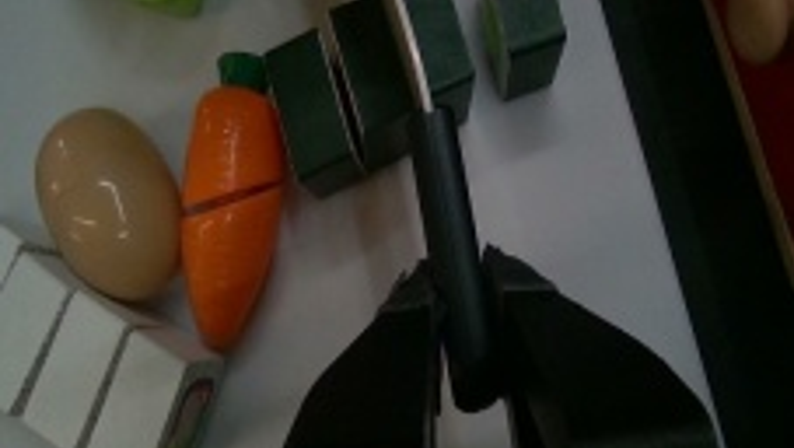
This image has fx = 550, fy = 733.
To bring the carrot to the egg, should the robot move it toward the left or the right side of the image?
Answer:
left
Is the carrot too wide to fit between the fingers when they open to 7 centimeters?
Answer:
no
